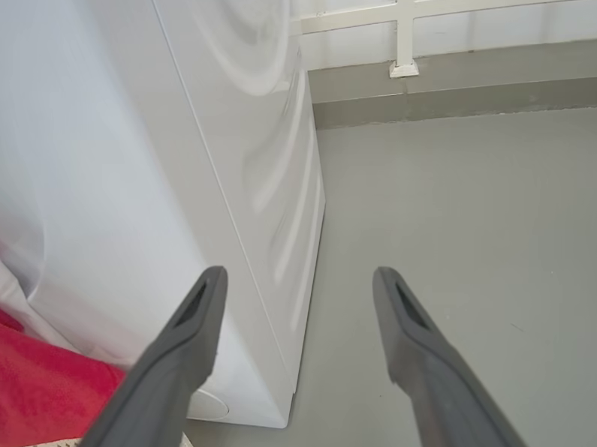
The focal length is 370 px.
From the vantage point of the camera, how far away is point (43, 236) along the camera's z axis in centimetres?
23.7

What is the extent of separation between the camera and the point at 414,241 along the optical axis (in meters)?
0.612

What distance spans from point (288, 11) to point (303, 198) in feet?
0.765

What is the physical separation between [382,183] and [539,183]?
273mm

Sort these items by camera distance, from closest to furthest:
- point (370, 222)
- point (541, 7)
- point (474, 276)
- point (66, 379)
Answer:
point (66, 379) < point (474, 276) < point (370, 222) < point (541, 7)

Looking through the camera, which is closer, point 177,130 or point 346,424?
point 177,130

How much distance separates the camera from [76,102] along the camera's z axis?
16.0 cm

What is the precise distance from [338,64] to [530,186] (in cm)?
58.6

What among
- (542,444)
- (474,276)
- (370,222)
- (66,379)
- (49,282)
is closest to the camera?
(49,282)

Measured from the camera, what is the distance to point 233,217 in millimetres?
267

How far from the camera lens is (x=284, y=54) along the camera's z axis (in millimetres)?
418

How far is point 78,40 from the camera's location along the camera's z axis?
0.141 m

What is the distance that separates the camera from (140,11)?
0.164 m

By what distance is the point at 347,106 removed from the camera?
0.894 m

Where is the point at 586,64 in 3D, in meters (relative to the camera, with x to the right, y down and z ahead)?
(0.650, -0.359, 0.825)

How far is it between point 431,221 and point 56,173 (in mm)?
571

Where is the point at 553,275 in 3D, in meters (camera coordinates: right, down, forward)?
(0.353, 0.073, 0.516)

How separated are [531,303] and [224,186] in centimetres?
44.9

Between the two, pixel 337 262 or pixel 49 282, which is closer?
pixel 49 282

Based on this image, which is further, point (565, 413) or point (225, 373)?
point (565, 413)

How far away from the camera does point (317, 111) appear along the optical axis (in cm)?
90.8

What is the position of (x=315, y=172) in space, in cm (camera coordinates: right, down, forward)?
(2.8, -8.5, 60.8)

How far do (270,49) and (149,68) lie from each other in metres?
0.222
